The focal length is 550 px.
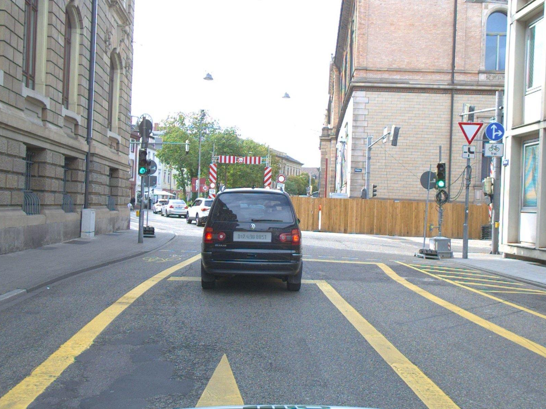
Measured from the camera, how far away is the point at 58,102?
16.8 m

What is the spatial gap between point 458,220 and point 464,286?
74.4ft

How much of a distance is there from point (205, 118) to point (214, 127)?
5.27ft

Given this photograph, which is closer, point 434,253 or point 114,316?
point 114,316

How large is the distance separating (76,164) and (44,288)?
10515 mm

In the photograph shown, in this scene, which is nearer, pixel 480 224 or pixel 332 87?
pixel 480 224

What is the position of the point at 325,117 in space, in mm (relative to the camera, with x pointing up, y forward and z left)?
(10374, 68882, -6465)

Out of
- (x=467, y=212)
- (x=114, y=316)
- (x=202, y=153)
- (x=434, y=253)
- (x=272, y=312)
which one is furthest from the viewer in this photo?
(x=202, y=153)

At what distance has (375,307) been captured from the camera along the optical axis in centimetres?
840

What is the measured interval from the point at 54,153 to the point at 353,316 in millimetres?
11956

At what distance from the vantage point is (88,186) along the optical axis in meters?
20.1

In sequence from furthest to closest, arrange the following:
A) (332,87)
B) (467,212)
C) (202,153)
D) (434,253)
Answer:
(332,87) → (202,153) → (467,212) → (434,253)

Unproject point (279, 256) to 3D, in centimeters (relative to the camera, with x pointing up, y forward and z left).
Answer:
(-79, 878, -10)

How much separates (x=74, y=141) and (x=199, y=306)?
12005 millimetres

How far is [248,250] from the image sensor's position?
8740mm

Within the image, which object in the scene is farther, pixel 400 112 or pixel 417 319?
pixel 400 112

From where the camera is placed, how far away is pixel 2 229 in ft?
41.7

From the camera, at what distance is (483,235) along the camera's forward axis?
33172 millimetres

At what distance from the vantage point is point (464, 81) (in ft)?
125

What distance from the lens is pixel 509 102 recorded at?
19.0m

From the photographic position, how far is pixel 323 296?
929cm

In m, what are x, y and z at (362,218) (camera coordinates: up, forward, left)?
(-0.81, 33.14, -5.37)

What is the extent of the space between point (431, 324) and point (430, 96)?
33.3 metres
